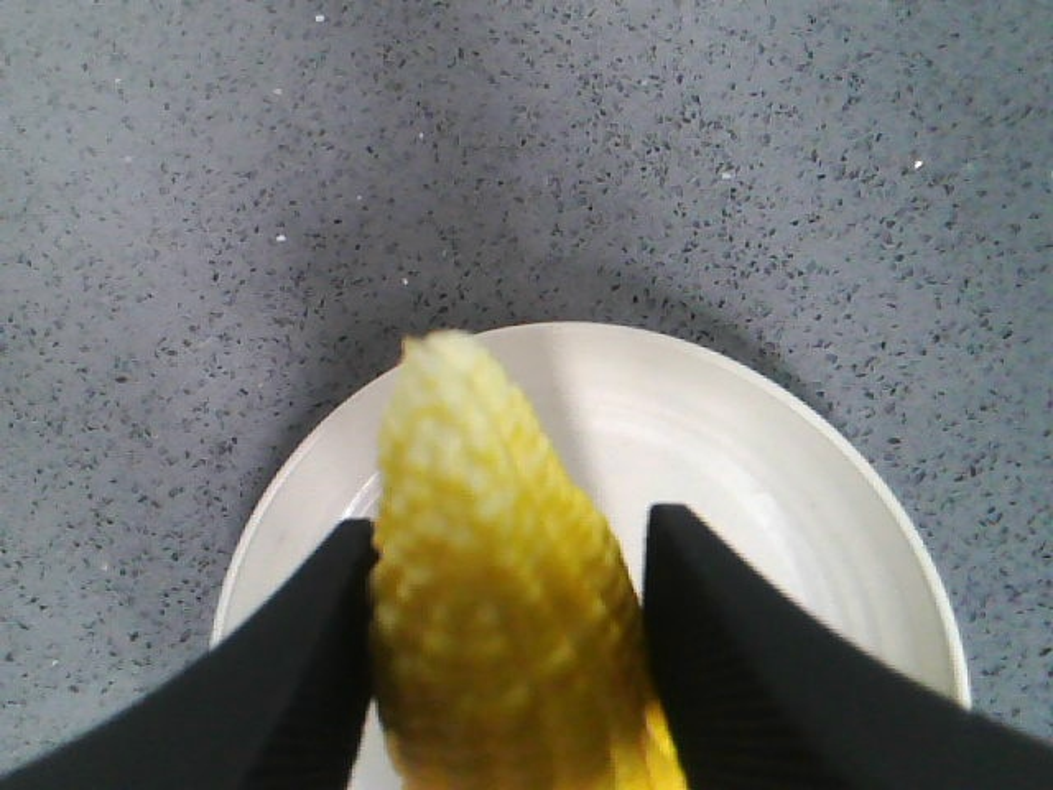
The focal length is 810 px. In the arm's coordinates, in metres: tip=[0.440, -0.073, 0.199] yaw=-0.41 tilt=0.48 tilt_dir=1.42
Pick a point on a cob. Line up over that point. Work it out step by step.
Cob: pixel (494, 558)
Going straight down, the gripper lands at: (509, 563)
Gap right in the image ~ 0.000 m
Gap up in the image ~ 0.004 m
Image right, in the arm's axes = (cos(yaw), sin(yaw)) = (cos(-0.41), sin(-0.41)) = (0.917, -0.399)
Image up, in the arm's axes = (-sin(yaw), cos(yaw)) = (0.399, 0.917)
Move = gap right * image right + gap up * image up = 0.000 * (0.917, -0.399) + 0.004 * (0.399, 0.917) = (0.002, 0.004) m
New position = tip + move = (0.440, -0.073) + (0.002, 0.004) = (0.442, -0.069) m
Length of the move = sqrt(0.002**2 + 0.004**2) = 0.004 m
Lined up already (within 0.02 m)? 0.004 < 0.02, so yes
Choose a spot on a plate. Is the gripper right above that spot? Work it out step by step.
Plate: pixel (741, 446)
Going straight down, the gripper lands at: (509, 563)
Gap right in the image ~ 0.052 m
Gap up in the image ~ 0.015 m
Image right, in the arm's axes = (cos(yaw), sin(yaw)) = (cos(-0.41), sin(-0.41)) = (0.917, -0.399)
Image up, in the arm's axes = (-sin(yaw), cos(yaw)) = (0.399, 0.917)
Move = gap right * image right + gap up * image up = 0.052 * (0.917, -0.399) + 0.015 * (0.399, 0.917) = (0.054, -0.007) m
New position = tip + move = (0.440, -0.073) + (0.054, -0.007) = (0.494, -0.080) m
Length of the move = sqrt(0.054**2 + (-0.007)**2) = 0.054 m
Lined up (within 0.02 m)? 0.054 >= 0.02, so no
